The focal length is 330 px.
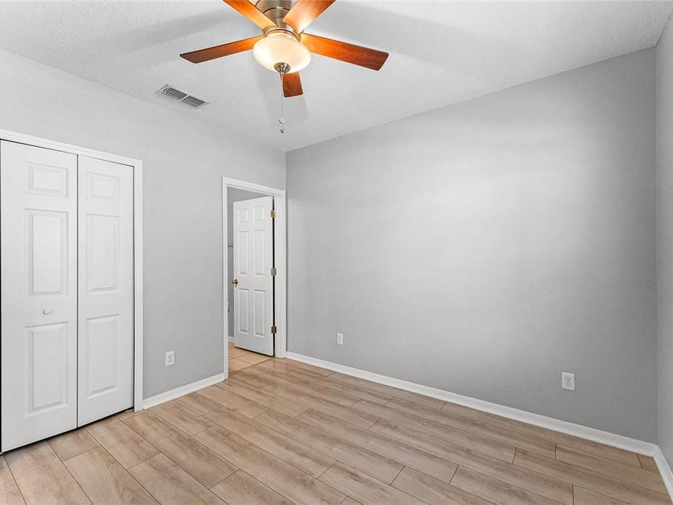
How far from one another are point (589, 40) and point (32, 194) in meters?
3.82

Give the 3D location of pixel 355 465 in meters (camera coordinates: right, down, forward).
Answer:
(0.12, 1.32, 2.04)

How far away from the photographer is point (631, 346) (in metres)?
2.19

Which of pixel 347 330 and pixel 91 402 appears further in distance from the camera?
pixel 347 330

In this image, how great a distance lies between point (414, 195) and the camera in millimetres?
3187

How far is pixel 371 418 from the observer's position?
8.65ft

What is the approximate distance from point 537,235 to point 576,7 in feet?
4.73

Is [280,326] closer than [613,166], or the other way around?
[613,166]

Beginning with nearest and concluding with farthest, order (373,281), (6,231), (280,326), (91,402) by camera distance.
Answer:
(6,231) < (91,402) < (373,281) < (280,326)

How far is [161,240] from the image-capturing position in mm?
2967

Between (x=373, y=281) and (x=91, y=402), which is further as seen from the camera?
(x=373, y=281)

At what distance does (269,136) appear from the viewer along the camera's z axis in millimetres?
3692

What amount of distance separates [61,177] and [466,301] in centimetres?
333

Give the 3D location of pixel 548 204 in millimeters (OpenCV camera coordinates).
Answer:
(1618, -363, 2492)

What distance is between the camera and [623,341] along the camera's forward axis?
7.26 feet

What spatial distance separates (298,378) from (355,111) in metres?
2.76

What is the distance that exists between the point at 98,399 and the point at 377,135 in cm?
342

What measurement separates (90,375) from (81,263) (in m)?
0.86

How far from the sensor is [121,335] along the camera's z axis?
8.91ft

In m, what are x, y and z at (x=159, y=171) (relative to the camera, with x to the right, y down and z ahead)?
(-1.59, -0.73, 2.97)

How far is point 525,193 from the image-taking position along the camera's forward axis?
2.59 meters

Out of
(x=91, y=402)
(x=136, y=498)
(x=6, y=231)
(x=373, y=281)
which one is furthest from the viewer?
(x=373, y=281)

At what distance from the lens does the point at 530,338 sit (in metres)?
2.57
